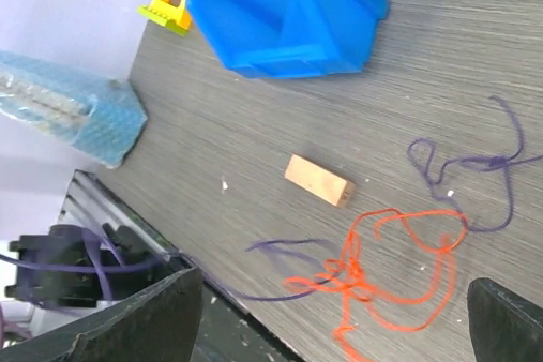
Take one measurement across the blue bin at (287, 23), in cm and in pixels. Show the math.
Real span: about 17.0 cm
Opposite edges: (197, 25), (376, 25)
Span in the image = 376 - 197 = 179 px
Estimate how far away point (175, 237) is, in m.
0.578
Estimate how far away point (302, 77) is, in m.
0.449
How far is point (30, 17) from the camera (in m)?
0.656
